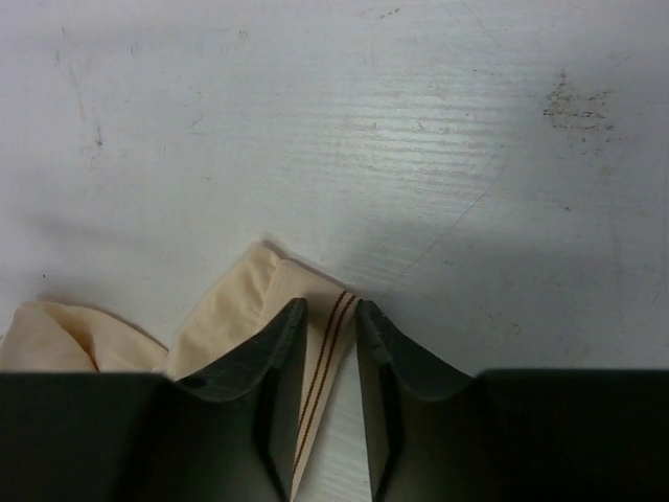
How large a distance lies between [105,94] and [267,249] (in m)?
0.106

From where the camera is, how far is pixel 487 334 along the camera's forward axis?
133 millimetres

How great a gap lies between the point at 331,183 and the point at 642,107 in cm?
9.0

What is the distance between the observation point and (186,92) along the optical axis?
16.4 centimetres

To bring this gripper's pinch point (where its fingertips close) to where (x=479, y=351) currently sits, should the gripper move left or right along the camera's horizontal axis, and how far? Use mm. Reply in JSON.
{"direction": "right", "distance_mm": 51}

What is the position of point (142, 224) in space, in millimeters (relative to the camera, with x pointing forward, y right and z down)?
(189, -88, -12)

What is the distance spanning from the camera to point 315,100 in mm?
142

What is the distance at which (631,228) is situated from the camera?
0.110m

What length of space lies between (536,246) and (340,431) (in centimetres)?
10.4

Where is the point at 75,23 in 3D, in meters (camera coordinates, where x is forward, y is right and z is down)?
(0.181, -0.114, -0.101)

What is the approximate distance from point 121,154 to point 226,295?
0.083 meters

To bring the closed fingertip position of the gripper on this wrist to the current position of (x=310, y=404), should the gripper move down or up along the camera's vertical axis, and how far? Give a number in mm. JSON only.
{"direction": "down", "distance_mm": 42}

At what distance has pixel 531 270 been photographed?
0.405 feet

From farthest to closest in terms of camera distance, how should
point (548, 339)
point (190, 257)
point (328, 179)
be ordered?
point (190, 257) → point (328, 179) → point (548, 339)

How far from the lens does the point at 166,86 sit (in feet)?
0.549

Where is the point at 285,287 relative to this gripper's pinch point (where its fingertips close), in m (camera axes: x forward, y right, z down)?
(0.009, -0.015, -0.004)

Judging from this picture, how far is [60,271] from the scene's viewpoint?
0.224 metres

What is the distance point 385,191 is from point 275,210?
0.044 m

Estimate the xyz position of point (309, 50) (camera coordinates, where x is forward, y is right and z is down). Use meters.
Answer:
(0.139, -0.008, -0.067)

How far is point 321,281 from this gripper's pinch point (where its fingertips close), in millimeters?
8

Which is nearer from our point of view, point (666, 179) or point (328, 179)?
point (666, 179)

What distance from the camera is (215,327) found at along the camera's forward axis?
17.4 cm

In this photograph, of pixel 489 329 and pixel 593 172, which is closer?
pixel 593 172

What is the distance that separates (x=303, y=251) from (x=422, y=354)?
0.074 m

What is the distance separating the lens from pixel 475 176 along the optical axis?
0.125 m

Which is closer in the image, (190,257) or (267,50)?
(267,50)

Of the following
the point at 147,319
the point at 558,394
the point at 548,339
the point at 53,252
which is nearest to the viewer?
the point at 558,394
